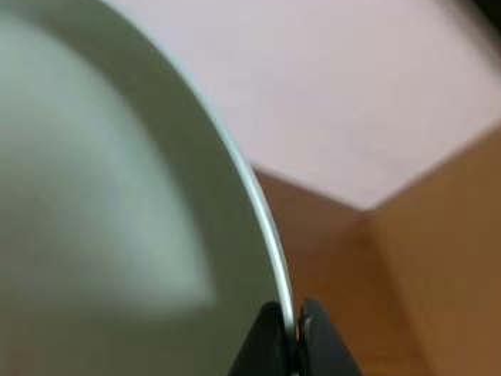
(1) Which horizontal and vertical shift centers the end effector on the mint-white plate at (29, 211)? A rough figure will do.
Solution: Left 63 millimeters; up 14 millimeters.
